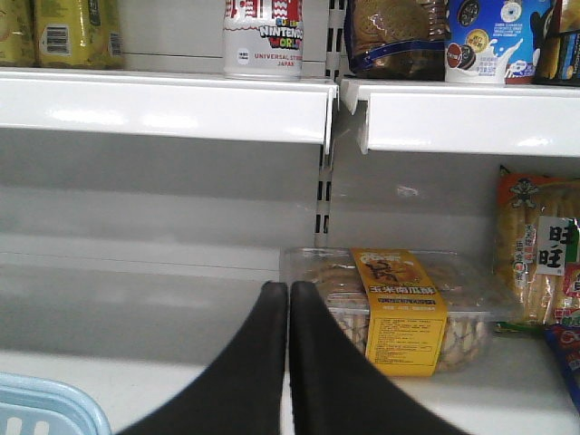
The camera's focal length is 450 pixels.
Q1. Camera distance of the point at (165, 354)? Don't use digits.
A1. fifty centimetres

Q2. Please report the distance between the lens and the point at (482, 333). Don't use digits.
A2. forty-five centimetres

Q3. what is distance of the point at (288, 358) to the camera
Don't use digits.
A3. ten centimetres

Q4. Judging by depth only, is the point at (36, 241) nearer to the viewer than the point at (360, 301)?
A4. no

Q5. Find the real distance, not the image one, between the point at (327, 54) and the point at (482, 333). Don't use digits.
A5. thirty-seven centimetres

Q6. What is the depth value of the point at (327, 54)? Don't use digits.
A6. fifty-seven centimetres

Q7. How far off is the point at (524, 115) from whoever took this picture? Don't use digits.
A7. twenty-two centimetres

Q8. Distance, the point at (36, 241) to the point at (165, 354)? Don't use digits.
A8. thirty-two centimetres

